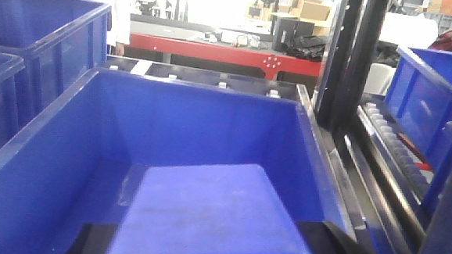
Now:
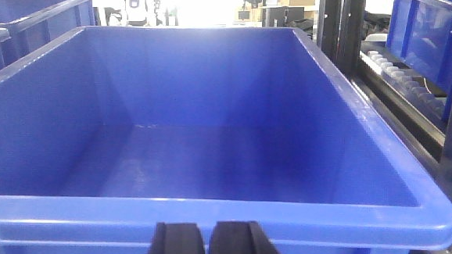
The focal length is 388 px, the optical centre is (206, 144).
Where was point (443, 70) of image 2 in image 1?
[432, 145]
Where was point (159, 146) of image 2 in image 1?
hidden
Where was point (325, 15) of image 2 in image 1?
[331, 69]
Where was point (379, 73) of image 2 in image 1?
[371, 134]
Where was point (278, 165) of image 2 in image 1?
hidden
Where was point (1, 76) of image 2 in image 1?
[15, 144]
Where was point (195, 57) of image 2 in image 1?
[201, 113]
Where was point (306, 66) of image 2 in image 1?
[302, 156]
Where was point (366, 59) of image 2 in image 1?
[362, 115]
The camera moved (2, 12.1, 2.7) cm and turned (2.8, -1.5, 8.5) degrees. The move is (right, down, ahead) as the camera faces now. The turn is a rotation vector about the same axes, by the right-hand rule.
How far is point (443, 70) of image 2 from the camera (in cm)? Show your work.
Same point in image 1: (432, 145)
Lens distortion: small
Corrected for the turn = (432, 145) rotated by (-2.8, 1.5, -8.5) degrees = (445, 129)
Disparity in y = 129 - 70 = 59 px
Pixels from centre = 129 - 144 = -15 px
Depth = (focal length * move down - pixels from centre * move ahead) / disparity = (388 * 12.1 - (-15) * 2.7) / 59 = (4694.8 - (-40.5)) / 59 = 4735.3 / 59 = 80.3 cm
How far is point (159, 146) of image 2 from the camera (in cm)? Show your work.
Same point in image 1: hidden, so can't triangulate
Depth by eye: about 60.9 cm
